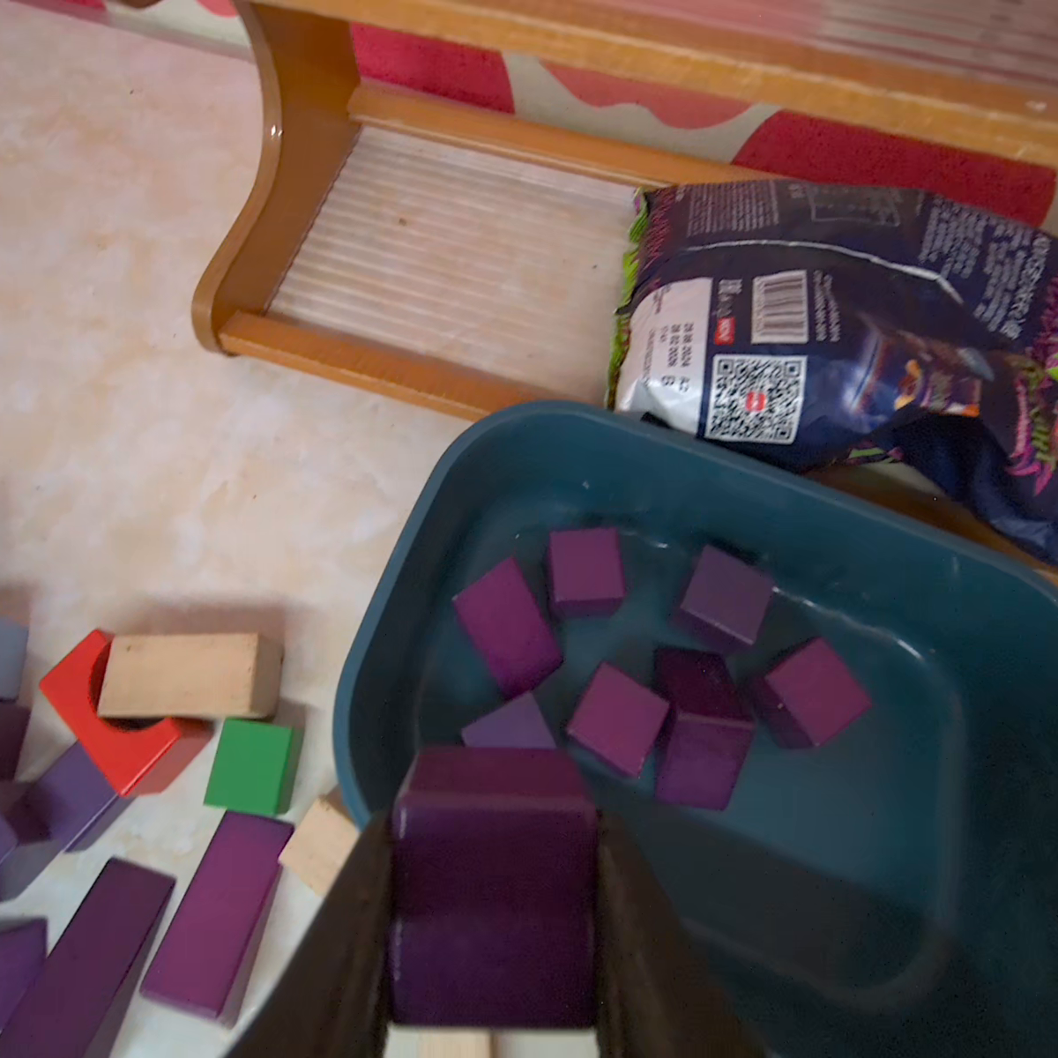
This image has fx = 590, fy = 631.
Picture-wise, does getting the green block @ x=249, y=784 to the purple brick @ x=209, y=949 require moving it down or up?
down
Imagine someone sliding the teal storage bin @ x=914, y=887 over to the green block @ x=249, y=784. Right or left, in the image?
left
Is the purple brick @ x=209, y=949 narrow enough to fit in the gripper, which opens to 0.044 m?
yep
